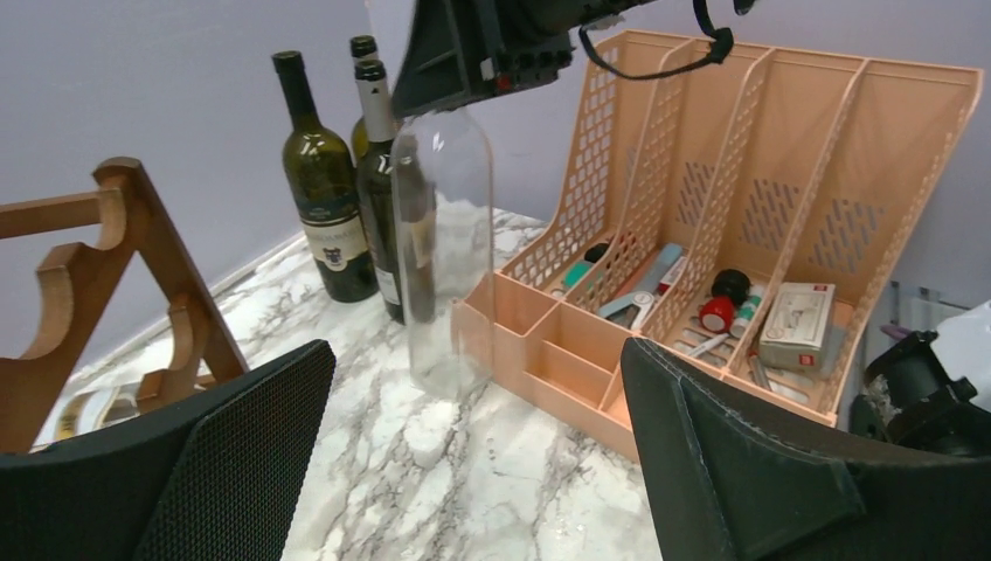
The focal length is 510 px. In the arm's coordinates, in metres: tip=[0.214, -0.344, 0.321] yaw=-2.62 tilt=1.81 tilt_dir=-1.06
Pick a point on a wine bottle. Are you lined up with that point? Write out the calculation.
Wine bottle: pixel (369, 70)
Where the gripper would land, going straight down: below the image
Offset right in the image: about -0.105 m
Offset up in the image: about 0.365 m
Image right, in the arm's axes = (cos(yaw), sin(yaw)) = (cos(-2.62), sin(-2.62)) = (-0.867, -0.498)
Image up, in the arm's axes = (-sin(yaw), cos(yaw)) = (0.498, -0.867)
Move = offset right * image right + offset up * image up = -0.105 * (-0.867, -0.498) + 0.365 * (0.498, -0.867) = (0.273, -0.264) m
New position = tip + move = (0.214, -0.344) + (0.273, -0.264) = (0.487, -0.608) m
Distance to move = sqrt(0.273^2 + (-0.264)^2) = 0.380 m
Lined up (within 0.02 m)? 0.380 >= 0.02, so no
